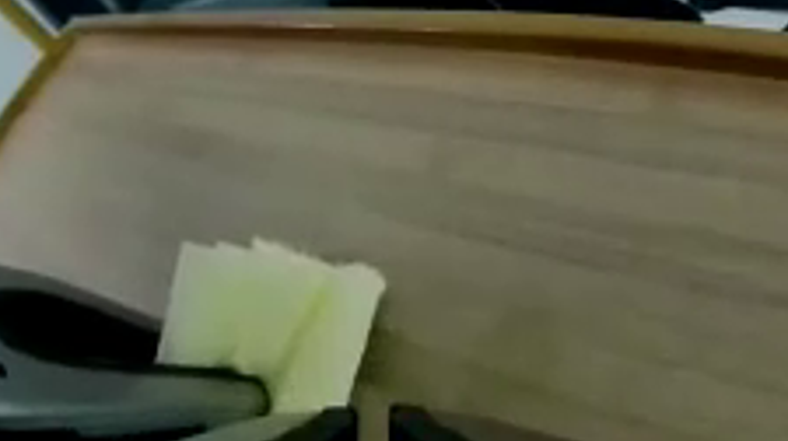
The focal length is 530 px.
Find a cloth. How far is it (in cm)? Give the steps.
Location: (271, 316)
Endpoints: (169, 300), (365, 351)
Span in pixels = sqrt((365 - 169)^2 + (351 - 300)^2) = 203 px
Real span: about 6.6 cm
Depth = focal length * real span / span in pixels = 530 * 6.6 / 203 = 17.2 cm
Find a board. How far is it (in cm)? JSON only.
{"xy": [733, 250], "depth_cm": 14.0}
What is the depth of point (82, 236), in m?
0.278
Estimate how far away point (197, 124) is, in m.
0.287
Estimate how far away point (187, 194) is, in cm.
25.8
